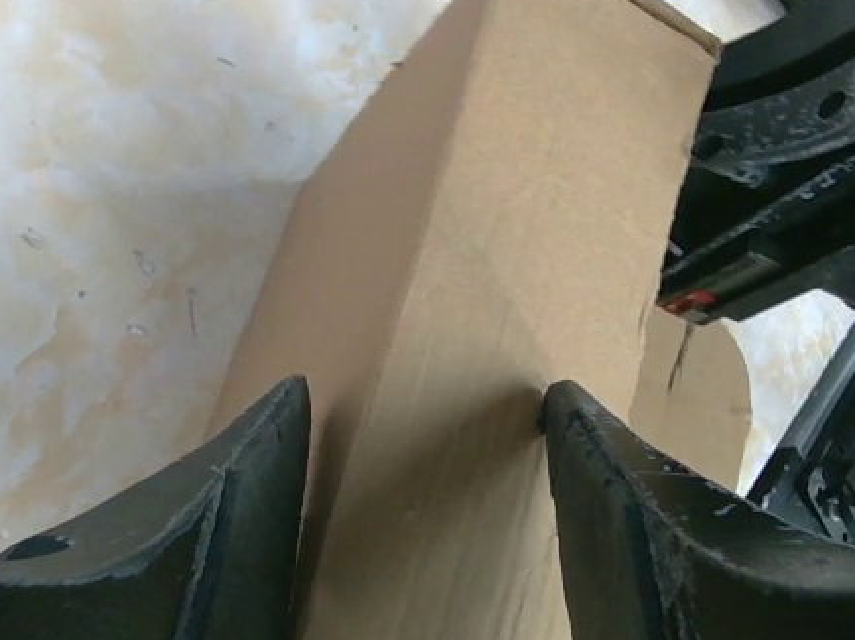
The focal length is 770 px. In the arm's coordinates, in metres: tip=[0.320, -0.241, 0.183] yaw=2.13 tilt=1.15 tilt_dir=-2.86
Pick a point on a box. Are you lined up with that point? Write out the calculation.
Box: at (467, 262)
Going straight down, the gripper lands at: (436, 401)
Offset right in the picture ≈ 0.002 m
Offset up in the picture ≈ 0.026 m
Picture right, in the arm's axes = (cos(yaw), sin(yaw)) = (cos(2.13), sin(2.13)) = (-0.531, 0.848)
Picture up, in the arm's axes = (-sin(yaw), cos(yaw)) = (-0.848, -0.531)
Move = offset right × picture right + offset up × picture up = 0.002 × (-0.531, 0.848) + 0.026 × (-0.848, -0.531) = (-0.023, -0.012) m
Goal = tip + move = (0.320, -0.241) + (-0.023, -0.012) = (0.297, -0.253) m
Distance to move = √((-0.023)² + (-0.012)²) = 0.026 m
Lined up (within 0.02 m)? 0.026 ≥ 0.02, so no
